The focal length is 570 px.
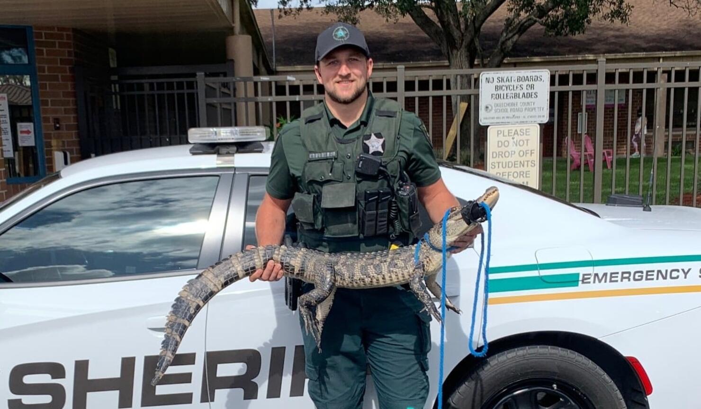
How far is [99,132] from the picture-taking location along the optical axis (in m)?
7.74

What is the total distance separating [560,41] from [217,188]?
19.4 meters

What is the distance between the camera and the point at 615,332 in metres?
2.47

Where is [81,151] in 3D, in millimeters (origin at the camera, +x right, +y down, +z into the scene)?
(-3533, -693, 7523)

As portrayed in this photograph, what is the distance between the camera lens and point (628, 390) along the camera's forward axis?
2.62m

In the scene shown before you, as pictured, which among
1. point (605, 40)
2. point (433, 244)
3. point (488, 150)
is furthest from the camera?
point (605, 40)

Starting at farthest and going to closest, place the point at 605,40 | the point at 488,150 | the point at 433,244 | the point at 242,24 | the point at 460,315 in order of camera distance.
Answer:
the point at 605,40 > the point at 242,24 > the point at 488,150 > the point at 460,315 > the point at 433,244

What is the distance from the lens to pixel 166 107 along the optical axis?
7434 millimetres

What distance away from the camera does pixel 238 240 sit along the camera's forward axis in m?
2.49

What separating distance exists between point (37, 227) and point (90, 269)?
301 millimetres

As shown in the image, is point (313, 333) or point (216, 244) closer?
point (313, 333)

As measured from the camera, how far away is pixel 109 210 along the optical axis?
2607 millimetres

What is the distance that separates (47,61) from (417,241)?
21.5 ft

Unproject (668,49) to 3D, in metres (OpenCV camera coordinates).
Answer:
(10.04, -4.89, 18.12)

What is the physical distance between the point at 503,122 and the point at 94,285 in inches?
152

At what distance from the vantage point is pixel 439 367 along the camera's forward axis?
2.47 metres

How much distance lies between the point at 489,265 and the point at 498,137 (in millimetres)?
2890

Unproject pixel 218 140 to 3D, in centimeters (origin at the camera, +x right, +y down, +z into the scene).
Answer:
(-63, -31, 273)

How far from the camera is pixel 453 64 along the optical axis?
15047 mm

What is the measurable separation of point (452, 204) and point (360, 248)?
41 cm

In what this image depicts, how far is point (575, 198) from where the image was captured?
361 inches

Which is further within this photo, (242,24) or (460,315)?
(242,24)

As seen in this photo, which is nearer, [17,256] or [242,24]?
[17,256]
